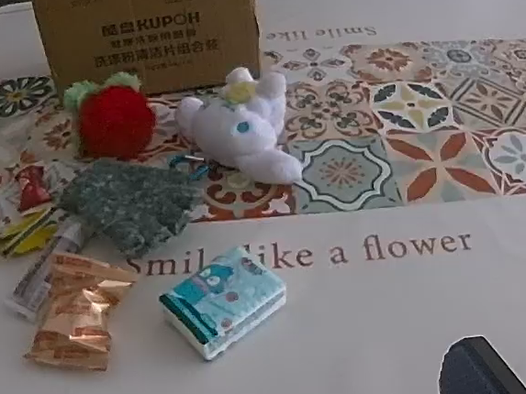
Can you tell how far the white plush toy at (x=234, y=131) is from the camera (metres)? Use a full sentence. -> From the lens, the white plush toy at (x=234, y=131) is about 0.485 m away.
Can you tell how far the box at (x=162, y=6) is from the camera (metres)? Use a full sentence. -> From the lens, the box at (x=162, y=6) is about 0.560 m away.
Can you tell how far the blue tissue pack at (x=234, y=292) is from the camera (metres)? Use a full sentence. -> From the lens, the blue tissue pack at (x=234, y=292) is about 0.376 m away.
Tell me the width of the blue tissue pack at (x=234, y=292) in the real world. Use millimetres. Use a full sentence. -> The estimated width of the blue tissue pack at (x=234, y=292) is 75 mm.
